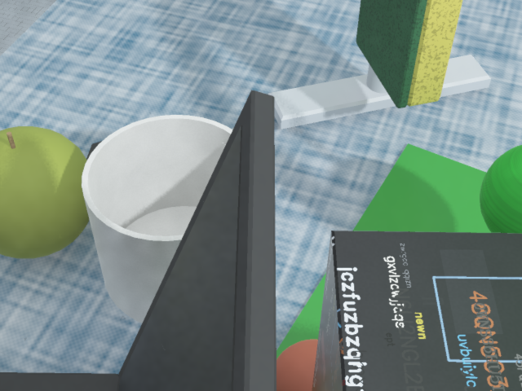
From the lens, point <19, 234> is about 0.40 m away.
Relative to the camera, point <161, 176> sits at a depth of 0.44 m.
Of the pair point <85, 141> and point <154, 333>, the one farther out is point <85, 141>.
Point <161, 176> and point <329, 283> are 0.24 m apart.
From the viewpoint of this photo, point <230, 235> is 0.22 m away.
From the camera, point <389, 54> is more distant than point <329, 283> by 0.23 m.
